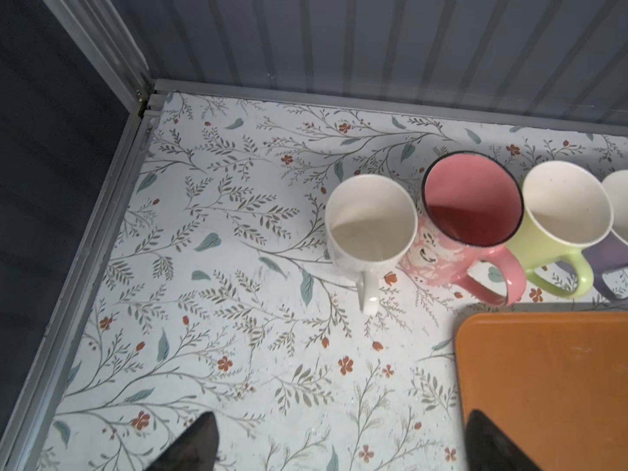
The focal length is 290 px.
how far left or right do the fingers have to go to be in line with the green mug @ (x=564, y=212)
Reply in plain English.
The left/right displacement of the green mug @ (x=564, y=212) relative to the tool tip is 0.24 m to the right.
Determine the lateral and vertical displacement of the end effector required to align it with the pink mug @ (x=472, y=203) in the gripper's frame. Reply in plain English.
The horizontal and vertical correction to target the pink mug @ (x=472, y=203) is 0.14 m to the right and 0.00 m up.
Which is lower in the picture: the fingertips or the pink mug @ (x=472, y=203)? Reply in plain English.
The fingertips are lower in the picture.
